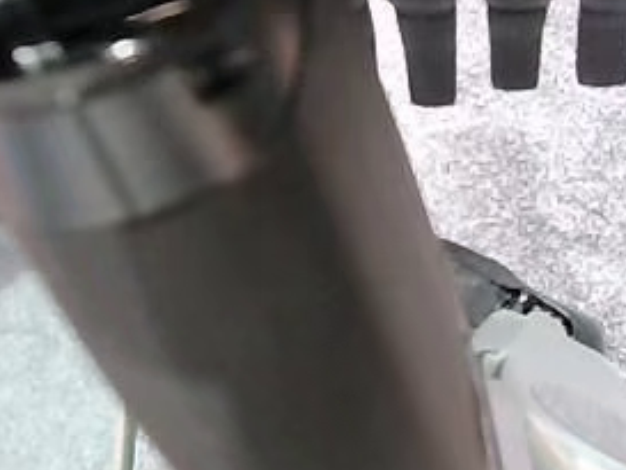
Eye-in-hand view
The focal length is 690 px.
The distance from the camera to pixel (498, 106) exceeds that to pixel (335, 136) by 19.7in.
